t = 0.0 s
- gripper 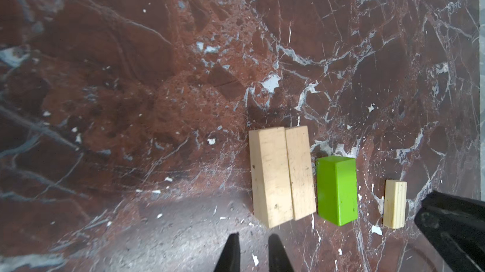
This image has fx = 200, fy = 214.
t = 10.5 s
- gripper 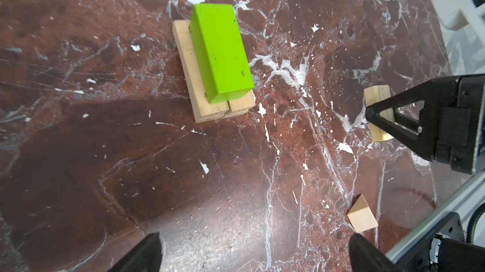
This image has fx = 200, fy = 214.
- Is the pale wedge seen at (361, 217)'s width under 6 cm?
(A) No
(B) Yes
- (B) Yes
